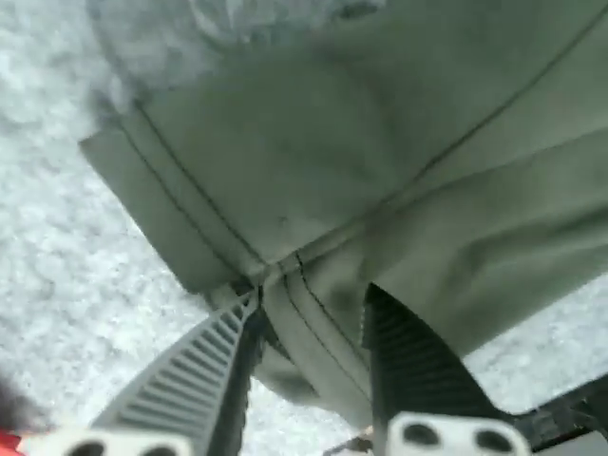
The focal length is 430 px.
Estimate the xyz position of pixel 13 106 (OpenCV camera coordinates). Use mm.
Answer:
(-76, -32, 113)

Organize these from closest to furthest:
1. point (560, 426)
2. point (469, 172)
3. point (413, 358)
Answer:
point (413, 358), point (469, 172), point (560, 426)

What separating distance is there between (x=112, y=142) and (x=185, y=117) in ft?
0.071

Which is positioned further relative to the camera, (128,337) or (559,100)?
(128,337)

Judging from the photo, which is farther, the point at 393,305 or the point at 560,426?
the point at 560,426

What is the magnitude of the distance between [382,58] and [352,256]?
68 millimetres

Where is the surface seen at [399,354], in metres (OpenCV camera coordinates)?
(0.022, 0.029, 0.098)

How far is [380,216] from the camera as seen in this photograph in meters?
0.149

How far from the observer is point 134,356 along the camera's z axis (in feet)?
0.557

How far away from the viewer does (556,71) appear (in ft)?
0.413

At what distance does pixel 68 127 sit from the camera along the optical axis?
0.118 m

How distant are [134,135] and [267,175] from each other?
0.039 m

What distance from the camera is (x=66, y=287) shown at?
14.8 cm

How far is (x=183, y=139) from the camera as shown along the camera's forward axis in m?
0.121

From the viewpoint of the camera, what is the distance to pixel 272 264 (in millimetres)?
151

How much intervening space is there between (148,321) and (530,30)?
15.5 centimetres

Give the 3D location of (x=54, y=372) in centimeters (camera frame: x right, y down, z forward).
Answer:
(-9.9, 5.7, 17.1)

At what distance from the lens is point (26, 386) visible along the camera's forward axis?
0.174 meters

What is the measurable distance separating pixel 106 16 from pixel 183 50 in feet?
0.062

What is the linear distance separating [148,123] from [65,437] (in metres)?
0.079

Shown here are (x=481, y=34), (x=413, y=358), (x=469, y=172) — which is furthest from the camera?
(x=469, y=172)

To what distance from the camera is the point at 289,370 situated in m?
0.181
